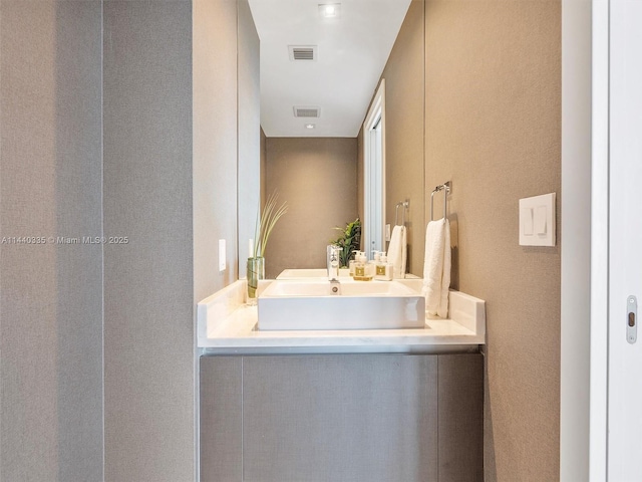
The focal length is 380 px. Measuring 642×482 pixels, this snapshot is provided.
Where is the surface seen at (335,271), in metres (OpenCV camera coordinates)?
(0.06, 0.13, 1.68)

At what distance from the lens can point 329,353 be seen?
109 cm

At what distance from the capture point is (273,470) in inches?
42.5

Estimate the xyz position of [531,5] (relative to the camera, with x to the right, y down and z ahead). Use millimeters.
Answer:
(464, -519, 844)

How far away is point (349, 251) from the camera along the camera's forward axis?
5.74 feet

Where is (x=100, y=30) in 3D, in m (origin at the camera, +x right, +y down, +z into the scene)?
(-0.58, -0.56, 1.01)

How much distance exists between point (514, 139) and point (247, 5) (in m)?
1.27

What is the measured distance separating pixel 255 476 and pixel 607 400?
0.89 metres

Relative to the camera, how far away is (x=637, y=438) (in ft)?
2.32

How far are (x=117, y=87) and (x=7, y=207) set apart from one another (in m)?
0.46

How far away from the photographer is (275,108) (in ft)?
5.81

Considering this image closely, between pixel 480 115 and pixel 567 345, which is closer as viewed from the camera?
pixel 567 345

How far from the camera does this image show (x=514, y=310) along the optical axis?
924 millimetres

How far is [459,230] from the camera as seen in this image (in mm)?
1272

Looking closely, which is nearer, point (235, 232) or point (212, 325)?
point (212, 325)

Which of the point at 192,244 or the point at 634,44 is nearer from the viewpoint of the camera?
the point at 634,44

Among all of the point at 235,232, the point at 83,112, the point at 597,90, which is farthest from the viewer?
the point at 235,232

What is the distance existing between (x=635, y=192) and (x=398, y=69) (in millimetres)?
1337

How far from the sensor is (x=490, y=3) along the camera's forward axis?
3.39 feet

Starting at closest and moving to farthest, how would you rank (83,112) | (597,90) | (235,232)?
(597,90) → (83,112) → (235,232)

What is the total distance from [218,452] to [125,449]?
0.24 meters

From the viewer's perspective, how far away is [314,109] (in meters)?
1.83

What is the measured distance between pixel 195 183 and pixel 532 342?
0.92 meters
